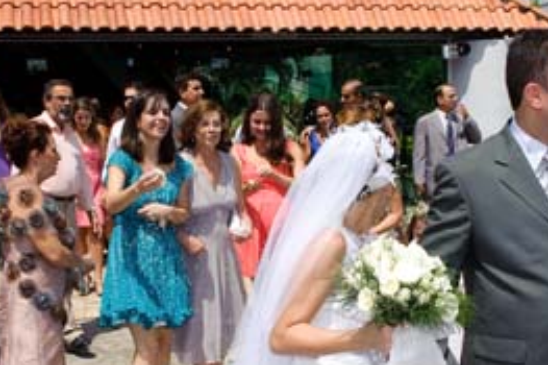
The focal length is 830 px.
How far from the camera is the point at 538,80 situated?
9.79 feet

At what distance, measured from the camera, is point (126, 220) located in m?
5.31

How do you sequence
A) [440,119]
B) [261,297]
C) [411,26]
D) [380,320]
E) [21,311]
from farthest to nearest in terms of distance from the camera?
[411,26], [440,119], [21,311], [261,297], [380,320]

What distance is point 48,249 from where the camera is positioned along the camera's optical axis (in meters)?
4.96

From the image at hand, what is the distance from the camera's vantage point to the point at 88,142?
9387 mm

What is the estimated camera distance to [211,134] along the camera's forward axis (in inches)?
219

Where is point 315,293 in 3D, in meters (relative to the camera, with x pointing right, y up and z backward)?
(0.15, -0.39, -2.93)

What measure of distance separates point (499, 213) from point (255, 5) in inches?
414

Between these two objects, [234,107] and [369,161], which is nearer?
[369,161]

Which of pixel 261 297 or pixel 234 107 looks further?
pixel 234 107

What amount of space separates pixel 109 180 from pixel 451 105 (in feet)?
21.5

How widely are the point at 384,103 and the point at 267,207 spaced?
2722mm

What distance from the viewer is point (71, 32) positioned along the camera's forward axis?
12141 millimetres

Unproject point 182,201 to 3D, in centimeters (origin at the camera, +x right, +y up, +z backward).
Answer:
(-59, -13, -543)

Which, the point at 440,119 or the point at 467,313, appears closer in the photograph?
the point at 467,313

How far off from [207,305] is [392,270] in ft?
9.47

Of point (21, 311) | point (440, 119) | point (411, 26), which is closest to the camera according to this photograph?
point (21, 311)

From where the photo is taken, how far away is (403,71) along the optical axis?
48.0 feet

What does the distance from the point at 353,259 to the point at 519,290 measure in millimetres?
606

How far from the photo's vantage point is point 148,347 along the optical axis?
17.0 ft

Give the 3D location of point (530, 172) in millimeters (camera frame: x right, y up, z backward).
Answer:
(928, 36, -2971)

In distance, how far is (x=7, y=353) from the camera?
4.93 metres

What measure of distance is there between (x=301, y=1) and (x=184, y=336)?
28.7ft
